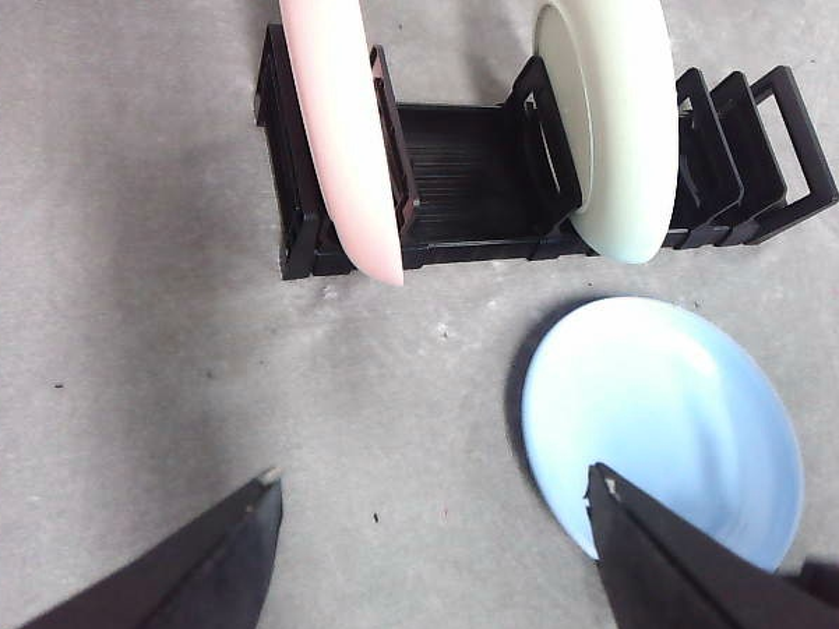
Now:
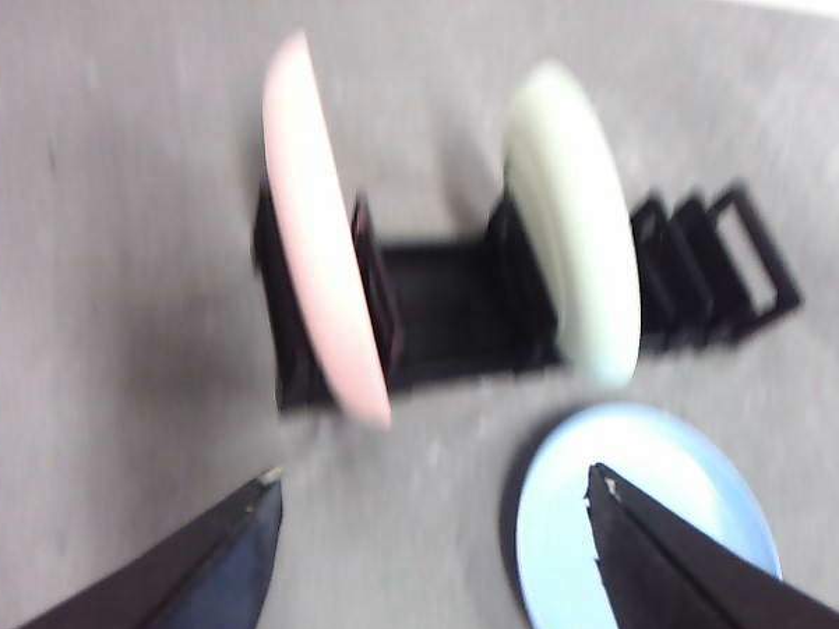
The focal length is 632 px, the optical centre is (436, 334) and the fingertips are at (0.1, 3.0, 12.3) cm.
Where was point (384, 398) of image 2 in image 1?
[399, 274]
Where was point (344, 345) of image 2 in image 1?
[362, 218]
